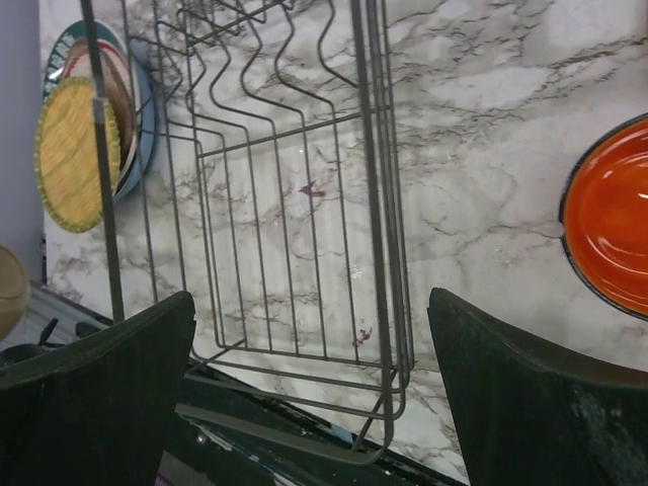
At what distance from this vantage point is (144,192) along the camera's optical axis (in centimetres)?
44.4

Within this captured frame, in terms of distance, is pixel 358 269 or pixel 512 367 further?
pixel 358 269

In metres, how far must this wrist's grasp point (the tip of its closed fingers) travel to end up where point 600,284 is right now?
0.130

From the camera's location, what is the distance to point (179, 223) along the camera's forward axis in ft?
1.490

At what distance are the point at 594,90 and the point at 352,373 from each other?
271 mm

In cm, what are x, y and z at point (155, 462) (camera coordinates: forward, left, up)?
(11.1, 4.8, -6.1)

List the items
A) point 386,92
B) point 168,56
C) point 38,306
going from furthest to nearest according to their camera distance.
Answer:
point 38,306 > point 168,56 > point 386,92

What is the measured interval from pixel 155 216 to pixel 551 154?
16.45 inches

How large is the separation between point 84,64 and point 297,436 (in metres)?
0.483

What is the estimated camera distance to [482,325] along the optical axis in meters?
0.100

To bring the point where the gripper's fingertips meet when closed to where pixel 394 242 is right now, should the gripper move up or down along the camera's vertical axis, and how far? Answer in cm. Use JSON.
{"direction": "up", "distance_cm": 2.2}

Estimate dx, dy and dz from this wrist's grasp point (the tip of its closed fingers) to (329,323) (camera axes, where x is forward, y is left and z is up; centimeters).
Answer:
(20.6, -0.9, -5.0)

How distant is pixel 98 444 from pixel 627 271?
0.671 feet

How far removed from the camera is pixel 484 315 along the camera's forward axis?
0.110m

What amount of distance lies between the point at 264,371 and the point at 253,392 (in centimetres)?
5.7

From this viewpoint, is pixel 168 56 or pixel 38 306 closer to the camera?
pixel 168 56

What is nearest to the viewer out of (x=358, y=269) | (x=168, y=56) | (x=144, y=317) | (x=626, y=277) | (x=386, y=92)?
(x=144, y=317)

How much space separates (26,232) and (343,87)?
648 mm

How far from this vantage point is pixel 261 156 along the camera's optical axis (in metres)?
0.380

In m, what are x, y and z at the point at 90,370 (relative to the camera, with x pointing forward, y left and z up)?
(0.081, 0.049, -0.026)

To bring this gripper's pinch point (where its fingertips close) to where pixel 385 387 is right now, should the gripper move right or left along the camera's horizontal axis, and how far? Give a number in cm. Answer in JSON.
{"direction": "right", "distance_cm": 3.6}

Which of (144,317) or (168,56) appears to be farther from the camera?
(168,56)

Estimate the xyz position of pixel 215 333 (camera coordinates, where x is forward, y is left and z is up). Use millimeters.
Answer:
(438, 123, -98)

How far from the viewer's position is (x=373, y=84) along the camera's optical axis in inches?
12.23

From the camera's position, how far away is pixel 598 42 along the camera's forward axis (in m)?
0.232

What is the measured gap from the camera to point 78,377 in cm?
7.8

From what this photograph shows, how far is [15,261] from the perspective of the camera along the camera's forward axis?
0.346m
